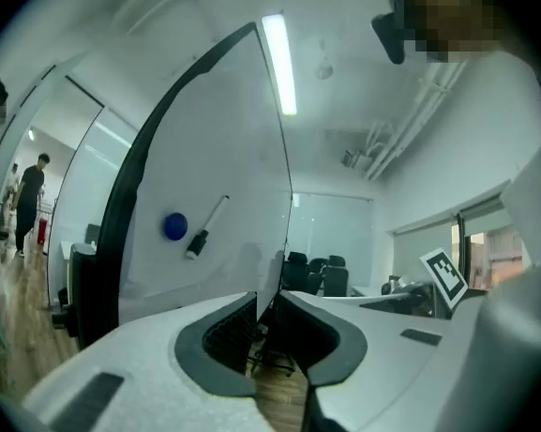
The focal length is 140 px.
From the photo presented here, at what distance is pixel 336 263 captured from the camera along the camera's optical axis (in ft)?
7.426

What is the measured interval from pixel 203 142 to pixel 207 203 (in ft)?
0.266

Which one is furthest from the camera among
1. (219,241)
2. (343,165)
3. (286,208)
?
(343,165)

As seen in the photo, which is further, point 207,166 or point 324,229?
point 324,229

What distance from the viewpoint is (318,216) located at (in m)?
2.605

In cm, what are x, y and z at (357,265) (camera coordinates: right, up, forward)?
(156.0, -87.0, 223.7)

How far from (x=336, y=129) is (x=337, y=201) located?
4.723ft

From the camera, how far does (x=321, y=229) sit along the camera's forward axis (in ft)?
8.301

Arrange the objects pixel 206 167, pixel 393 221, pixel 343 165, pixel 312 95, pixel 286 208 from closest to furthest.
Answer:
pixel 206 167 < pixel 286 208 < pixel 312 95 < pixel 393 221 < pixel 343 165

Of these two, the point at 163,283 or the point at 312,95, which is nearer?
the point at 163,283

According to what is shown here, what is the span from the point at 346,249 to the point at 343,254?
0.098m

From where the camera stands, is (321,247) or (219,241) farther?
(321,247)

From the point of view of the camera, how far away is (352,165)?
268.3cm

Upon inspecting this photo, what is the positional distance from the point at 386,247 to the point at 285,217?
7.837 feet

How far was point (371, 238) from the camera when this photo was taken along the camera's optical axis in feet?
7.521

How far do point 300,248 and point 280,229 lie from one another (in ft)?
5.767

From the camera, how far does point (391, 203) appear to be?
2.237 meters

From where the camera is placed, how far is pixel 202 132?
6.03 inches

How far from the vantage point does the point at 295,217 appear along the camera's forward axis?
8.792 feet

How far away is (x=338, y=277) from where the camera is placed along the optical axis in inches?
84.90

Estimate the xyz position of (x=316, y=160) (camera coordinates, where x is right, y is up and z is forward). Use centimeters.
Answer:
(99.2, 119.6, 290.6)

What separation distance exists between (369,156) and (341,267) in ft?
6.998

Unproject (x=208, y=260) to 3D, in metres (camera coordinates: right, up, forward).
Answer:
(-0.094, -0.067, 0.199)
